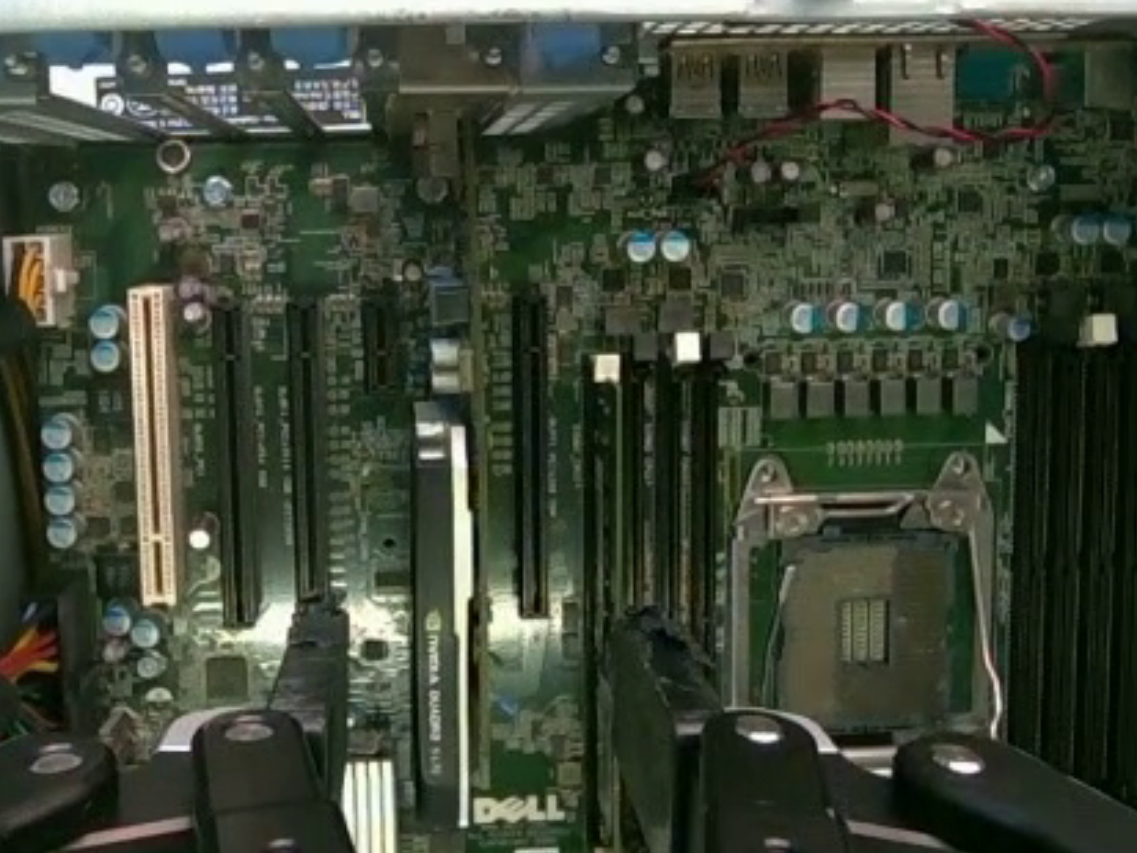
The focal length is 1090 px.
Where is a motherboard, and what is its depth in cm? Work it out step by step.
Pixel: (675, 350)
Edge pixels: (65, 569), (1017, 439)
Span in the image = sqrt((1017 - 65)**2 + (569 - 439)**2) = 961 px
Actual span ~ 27.2 cm
Depth = focal length * actual span / span in the image = 1090 * 27.2 / 961 = 30.9 cm
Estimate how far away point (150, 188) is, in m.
0.295
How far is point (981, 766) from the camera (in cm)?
9.6
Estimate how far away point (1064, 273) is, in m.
0.305
